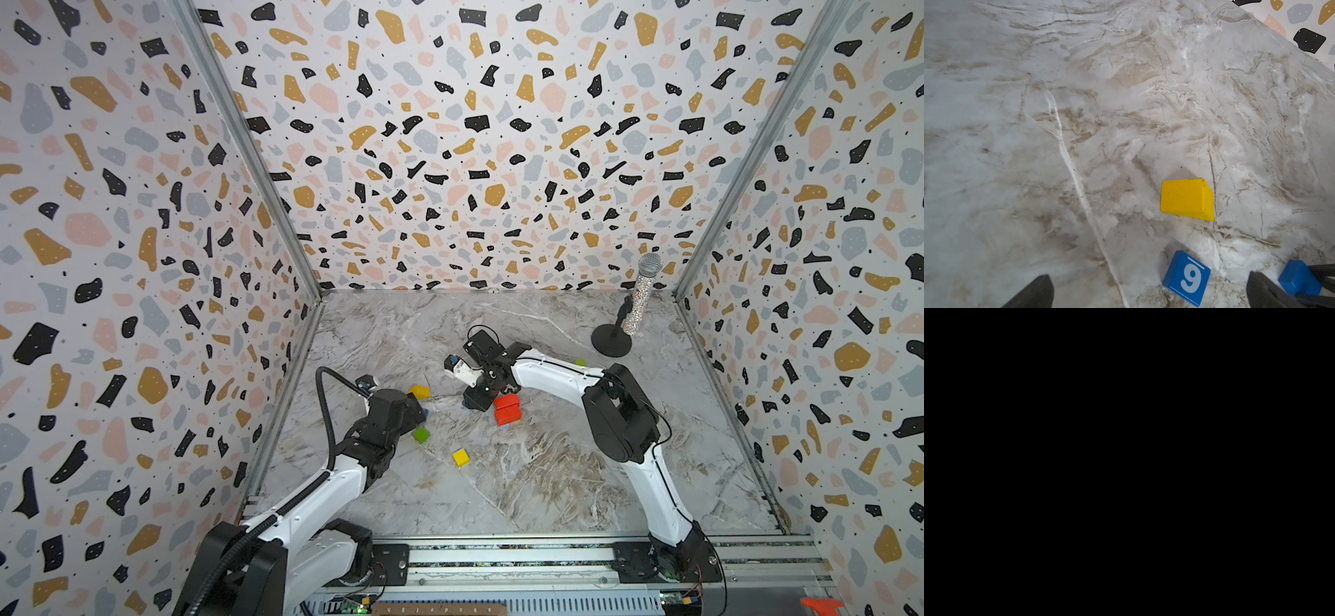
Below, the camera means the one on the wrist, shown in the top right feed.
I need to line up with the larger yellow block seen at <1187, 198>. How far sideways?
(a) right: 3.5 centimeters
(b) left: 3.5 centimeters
a
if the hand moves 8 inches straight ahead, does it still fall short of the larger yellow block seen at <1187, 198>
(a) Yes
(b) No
b
